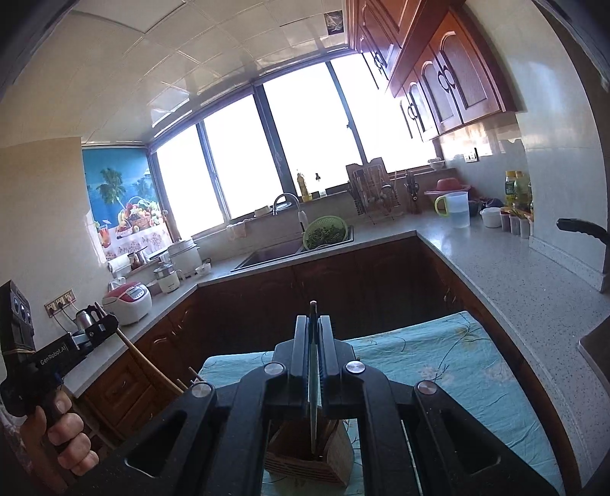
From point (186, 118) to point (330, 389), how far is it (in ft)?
7.860

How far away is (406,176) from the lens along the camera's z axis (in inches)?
52.81

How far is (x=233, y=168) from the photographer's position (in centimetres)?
180.2

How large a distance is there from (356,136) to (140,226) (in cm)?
194.7

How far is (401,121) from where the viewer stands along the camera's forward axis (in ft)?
4.731

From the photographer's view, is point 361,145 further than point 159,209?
No

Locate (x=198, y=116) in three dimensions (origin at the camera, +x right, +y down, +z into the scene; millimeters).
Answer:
(-1006, -1304, 1649)

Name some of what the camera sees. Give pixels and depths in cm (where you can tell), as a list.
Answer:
- turquoise floral tablecloth (438, 366): 37.4 cm
- thin metal utensil handle (313, 381)

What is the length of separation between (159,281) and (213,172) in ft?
3.383

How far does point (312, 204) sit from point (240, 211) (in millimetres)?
660

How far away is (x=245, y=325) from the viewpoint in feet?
4.739

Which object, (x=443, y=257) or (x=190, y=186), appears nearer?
(x=443, y=257)

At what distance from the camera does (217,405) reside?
6.0cm

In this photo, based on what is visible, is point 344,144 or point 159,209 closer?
point 344,144

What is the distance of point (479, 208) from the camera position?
36.83 inches

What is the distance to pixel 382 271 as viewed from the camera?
1174mm

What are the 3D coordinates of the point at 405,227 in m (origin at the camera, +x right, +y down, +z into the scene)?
(0.501, -0.173, 1.155)

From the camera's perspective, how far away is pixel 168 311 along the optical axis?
1132mm
